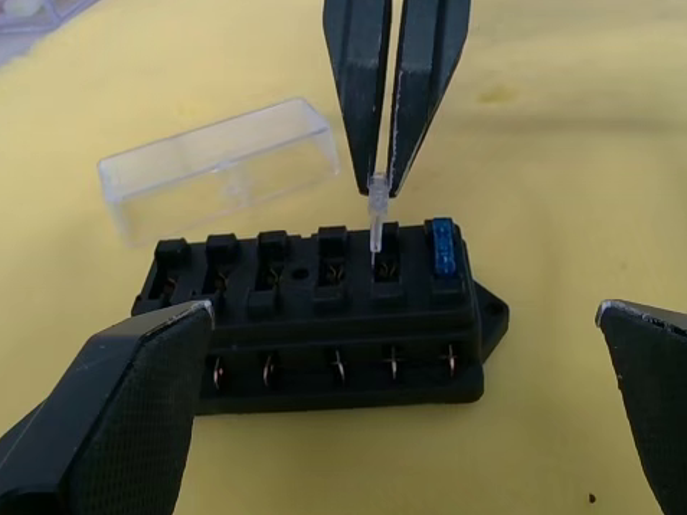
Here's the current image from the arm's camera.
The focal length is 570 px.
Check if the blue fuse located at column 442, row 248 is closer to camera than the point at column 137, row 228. Yes
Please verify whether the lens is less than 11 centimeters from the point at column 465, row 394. No
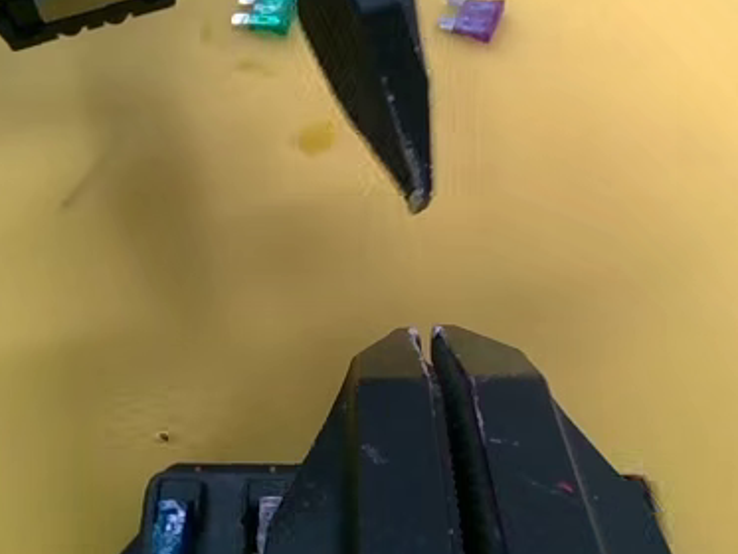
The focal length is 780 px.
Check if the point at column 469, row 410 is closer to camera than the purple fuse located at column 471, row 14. Yes
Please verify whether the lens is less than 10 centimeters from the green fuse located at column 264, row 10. No
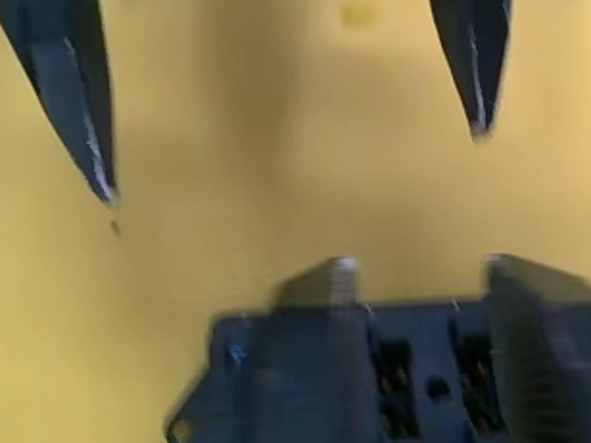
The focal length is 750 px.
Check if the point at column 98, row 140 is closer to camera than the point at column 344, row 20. Yes
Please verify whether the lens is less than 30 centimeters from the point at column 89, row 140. Yes
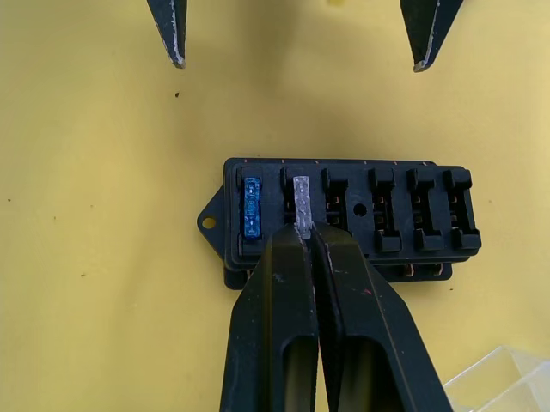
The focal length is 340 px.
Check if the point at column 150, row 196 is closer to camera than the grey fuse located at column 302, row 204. No
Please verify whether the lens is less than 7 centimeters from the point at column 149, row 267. No
